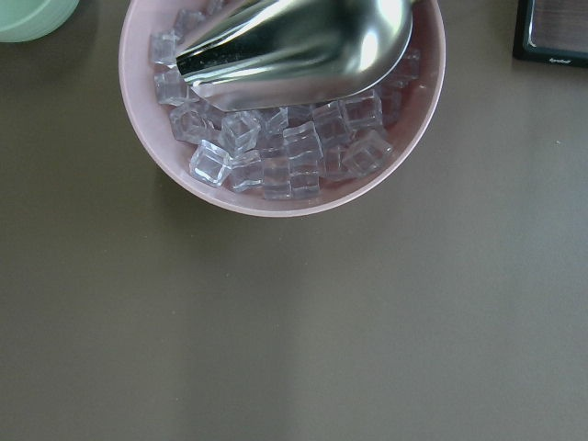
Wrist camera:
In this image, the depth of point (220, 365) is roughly 13.5 inches.
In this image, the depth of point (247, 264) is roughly 13.6 inches.
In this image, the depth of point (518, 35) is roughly 13.1 inches.
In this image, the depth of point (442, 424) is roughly 12.9 inches.
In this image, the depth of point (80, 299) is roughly 13.9 inches.
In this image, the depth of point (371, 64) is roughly 10.2 inches.
